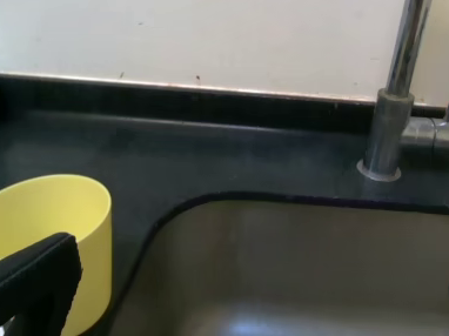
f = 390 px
Question: So is the faucet at pixel (414, 42) left of the fingers, or right of them?
(A) right
(B) left
Answer: (A)

Question: Tell me how far into the scene the faucet at pixel (414, 42) sits, measured from the camera.
(A) 21.6cm
(B) 37.8cm
Answer: (B)

